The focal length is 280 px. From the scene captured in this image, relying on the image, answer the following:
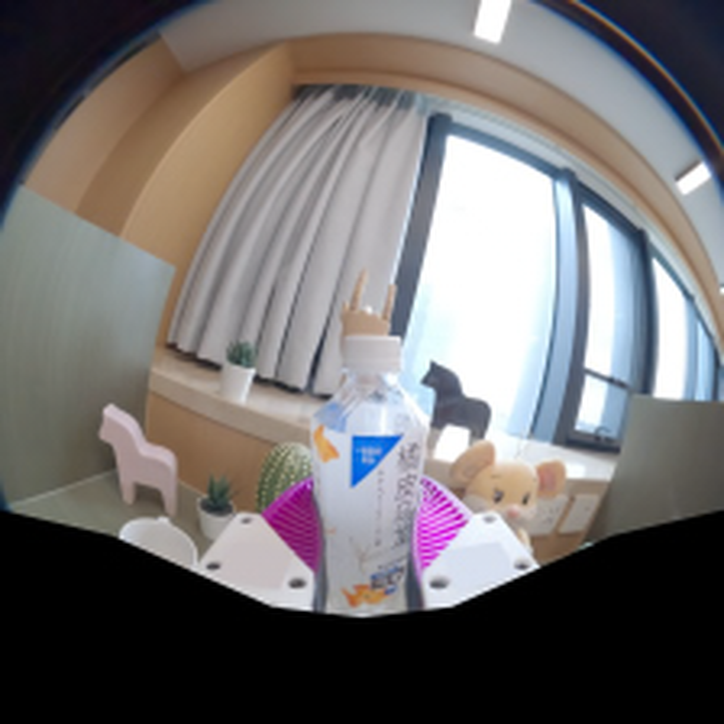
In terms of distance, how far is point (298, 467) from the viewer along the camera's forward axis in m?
0.338

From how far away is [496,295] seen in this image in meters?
1.028

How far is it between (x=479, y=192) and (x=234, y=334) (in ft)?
3.789

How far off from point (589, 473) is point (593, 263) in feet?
3.624

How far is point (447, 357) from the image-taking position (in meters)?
1.017

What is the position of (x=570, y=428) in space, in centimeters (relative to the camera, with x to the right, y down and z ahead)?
(85.0, 27.5, 89.7)

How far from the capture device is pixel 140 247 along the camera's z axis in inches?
20.14

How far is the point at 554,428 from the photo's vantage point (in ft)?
2.948

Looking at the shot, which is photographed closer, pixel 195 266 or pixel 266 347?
pixel 266 347

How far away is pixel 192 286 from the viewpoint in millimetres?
747

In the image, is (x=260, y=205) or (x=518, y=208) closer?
(x=260, y=205)

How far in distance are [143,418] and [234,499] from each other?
0.242m

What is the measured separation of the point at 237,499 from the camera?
424 millimetres

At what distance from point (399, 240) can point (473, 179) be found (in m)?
0.663

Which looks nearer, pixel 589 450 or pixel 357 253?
pixel 357 253

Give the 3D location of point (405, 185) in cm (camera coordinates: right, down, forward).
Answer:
(14.1, -57.8, 79.8)

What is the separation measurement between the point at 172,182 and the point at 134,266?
442 mm

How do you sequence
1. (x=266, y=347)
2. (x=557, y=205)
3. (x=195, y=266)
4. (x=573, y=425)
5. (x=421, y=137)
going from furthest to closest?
1. (x=557, y=205)
2. (x=573, y=425)
3. (x=421, y=137)
4. (x=195, y=266)
5. (x=266, y=347)

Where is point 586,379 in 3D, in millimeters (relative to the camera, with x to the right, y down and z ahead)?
(969, 81, 931)

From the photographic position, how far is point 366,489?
0.320 feet

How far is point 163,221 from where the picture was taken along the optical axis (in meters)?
0.563

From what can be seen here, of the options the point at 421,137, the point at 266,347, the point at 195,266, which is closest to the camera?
the point at 266,347

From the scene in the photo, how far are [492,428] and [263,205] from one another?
3.725 feet
